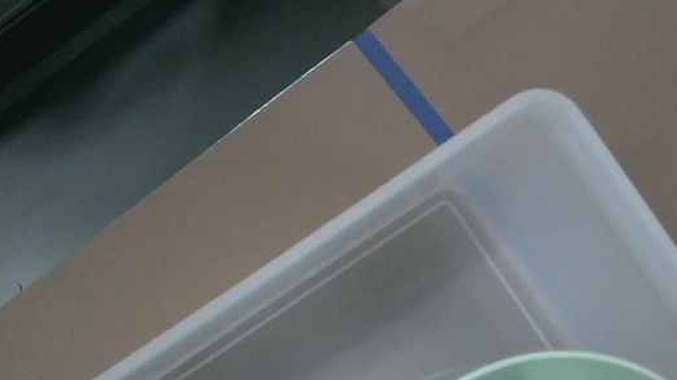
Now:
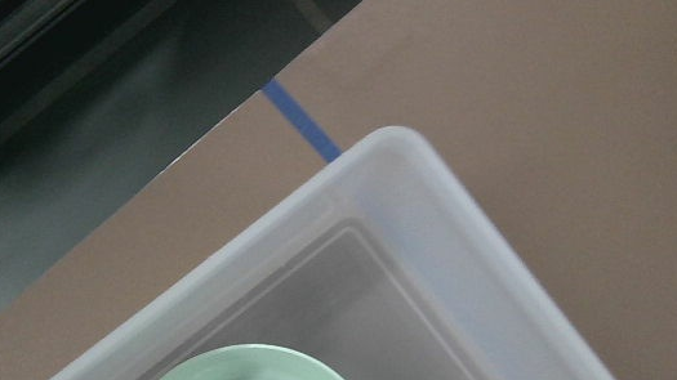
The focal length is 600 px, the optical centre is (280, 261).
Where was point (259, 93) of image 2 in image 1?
[350, 44]
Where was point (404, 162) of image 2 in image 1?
[541, 133]
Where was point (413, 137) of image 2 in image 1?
[564, 103]
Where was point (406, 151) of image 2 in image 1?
[551, 120]
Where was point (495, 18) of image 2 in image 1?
out of view
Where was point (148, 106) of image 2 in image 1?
[190, 55]
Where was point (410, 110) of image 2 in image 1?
[521, 74]
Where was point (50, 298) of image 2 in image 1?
[117, 254]
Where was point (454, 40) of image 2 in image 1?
out of view
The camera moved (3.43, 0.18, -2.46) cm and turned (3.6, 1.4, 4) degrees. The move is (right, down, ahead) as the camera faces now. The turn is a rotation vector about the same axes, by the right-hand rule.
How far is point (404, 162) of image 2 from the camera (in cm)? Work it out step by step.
Same point in image 1: (541, 133)
Lens distortion: small
Without the rotation = (541, 133) rotated by (-3.6, -1.4, -4) degrees = (513, 156)
Shift in x = 513 - 404 = 109 px
Pixels from centre = 513 - 280 = 233 px
Depth = (focal length · move right - pixels from centre · move ahead) / shift = (600 · 3.43 - 233 · (-2.46)) / 109 = (2058 - (-573.18)) / 109 = 2631.18 / 109 = 24.1 cm
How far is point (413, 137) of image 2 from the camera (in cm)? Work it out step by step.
Same point in image 1: (564, 103)
Lens distortion: small
Without the rotation = (564, 103) rotated by (-3.6, -1.4, -4) degrees = (532, 126)
Shift in x = 532 - 413 = 119 px
Pixels from centre = 532 - 280 = 252 px
Depth = (focal length · move right - pixels from centre · move ahead) / shift = (600 · 3.43 - 252 · (-2.46)) / 119 = (2058 - (-619.92)) / 119 = 2677.92 / 119 = 22.5 cm
